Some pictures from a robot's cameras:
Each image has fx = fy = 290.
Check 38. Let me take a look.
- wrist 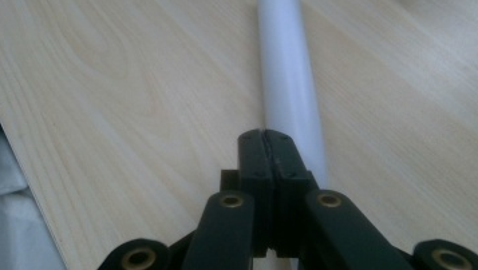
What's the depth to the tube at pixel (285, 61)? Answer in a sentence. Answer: In camera coordinates, the tube at pixel (285, 61) has a depth of 145 millimeters.
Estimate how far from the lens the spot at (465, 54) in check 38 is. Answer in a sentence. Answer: By my estimate, the spot at (465, 54) in check 38 is 182 millimeters from the camera.
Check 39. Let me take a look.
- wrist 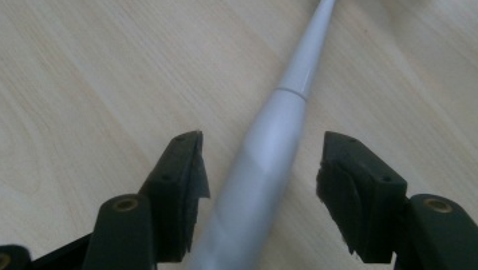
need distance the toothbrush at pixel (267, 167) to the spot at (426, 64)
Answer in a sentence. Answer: The distance from the toothbrush at pixel (267, 167) to the spot at (426, 64) is 103 millimeters.
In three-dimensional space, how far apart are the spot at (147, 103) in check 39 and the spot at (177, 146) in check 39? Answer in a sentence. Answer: Measured point to point, the spot at (147, 103) in check 39 and the spot at (177, 146) in check 39 are 61 millimeters apart.
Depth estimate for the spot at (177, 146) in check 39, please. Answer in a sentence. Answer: Measured from the camera, the spot at (177, 146) in check 39 is 90 millimeters away.
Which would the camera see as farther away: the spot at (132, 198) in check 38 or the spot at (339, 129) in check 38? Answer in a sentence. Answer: Seen from the camera, of the spot at (132, 198) in check 38 and the spot at (339, 129) in check 38 the further one is the spot at (339, 129) in check 38.
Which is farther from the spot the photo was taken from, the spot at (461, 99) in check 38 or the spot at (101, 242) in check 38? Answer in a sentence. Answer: Of the spot at (461, 99) in check 38 and the spot at (101, 242) in check 38, the one sitting further away is the spot at (461, 99) in check 38.
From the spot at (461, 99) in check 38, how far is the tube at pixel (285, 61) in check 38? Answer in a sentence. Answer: The segment joining the spot at (461, 99) in check 38 and the tube at pixel (285, 61) in check 38 has a length of 106 millimeters.
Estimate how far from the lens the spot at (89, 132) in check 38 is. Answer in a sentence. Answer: The distance between the camera and the spot at (89, 132) in check 38 comes out to 145 millimeters.
